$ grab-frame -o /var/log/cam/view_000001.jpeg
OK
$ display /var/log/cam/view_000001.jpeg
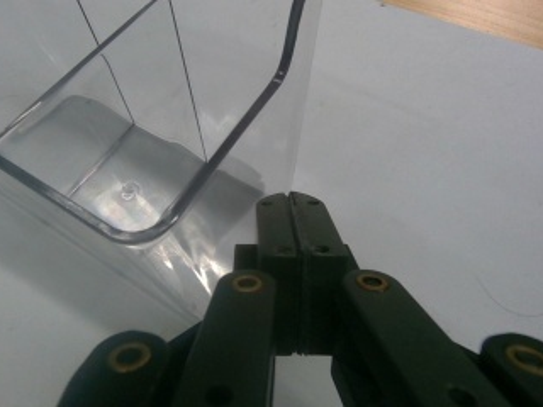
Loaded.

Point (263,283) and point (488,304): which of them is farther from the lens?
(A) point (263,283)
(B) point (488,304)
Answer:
B
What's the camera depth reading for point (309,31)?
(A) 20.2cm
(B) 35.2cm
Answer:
A
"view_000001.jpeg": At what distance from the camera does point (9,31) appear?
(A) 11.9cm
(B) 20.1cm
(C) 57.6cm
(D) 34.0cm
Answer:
B
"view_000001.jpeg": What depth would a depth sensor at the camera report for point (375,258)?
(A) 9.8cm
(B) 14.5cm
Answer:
B
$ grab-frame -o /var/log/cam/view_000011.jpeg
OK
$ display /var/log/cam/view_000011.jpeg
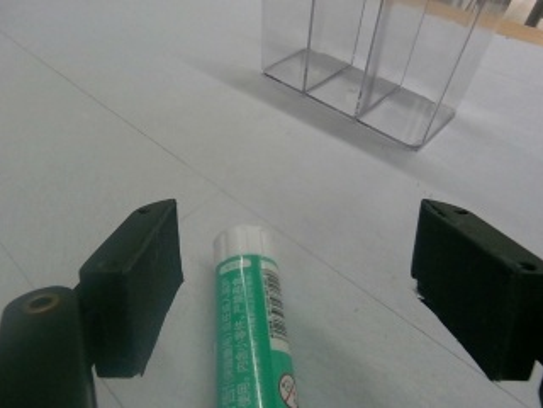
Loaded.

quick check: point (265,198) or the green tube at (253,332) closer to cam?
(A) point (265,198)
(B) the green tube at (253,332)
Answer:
B
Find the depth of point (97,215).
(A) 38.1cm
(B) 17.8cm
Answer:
B
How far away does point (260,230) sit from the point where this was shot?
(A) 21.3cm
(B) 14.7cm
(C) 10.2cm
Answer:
B
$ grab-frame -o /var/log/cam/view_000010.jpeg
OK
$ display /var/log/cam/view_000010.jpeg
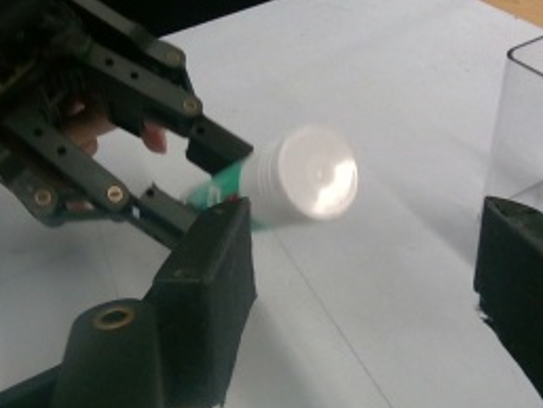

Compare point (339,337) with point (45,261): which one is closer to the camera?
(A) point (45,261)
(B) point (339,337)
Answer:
B
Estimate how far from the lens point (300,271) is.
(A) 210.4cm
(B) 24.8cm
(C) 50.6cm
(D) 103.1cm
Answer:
B
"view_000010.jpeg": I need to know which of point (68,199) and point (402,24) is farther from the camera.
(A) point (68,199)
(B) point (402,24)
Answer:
B
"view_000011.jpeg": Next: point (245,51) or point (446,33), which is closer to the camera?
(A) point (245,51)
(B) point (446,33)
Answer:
B
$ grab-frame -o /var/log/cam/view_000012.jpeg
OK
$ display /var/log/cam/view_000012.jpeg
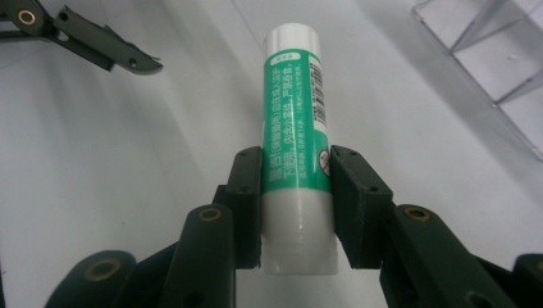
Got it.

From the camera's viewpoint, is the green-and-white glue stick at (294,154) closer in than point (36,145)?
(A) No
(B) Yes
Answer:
B
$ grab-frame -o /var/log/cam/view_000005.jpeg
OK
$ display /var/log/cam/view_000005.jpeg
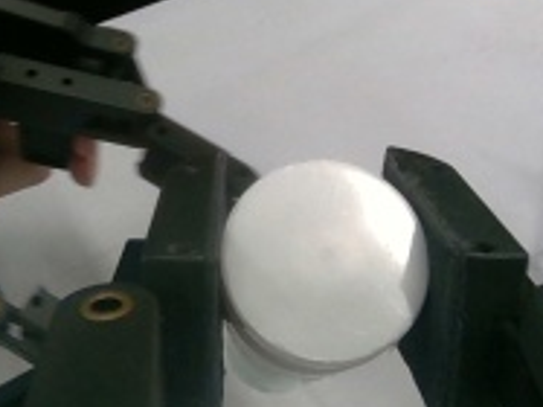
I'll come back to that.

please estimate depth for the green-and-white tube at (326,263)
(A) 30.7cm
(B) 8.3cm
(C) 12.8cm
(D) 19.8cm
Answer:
B
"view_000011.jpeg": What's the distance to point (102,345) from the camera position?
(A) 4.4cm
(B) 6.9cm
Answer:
B
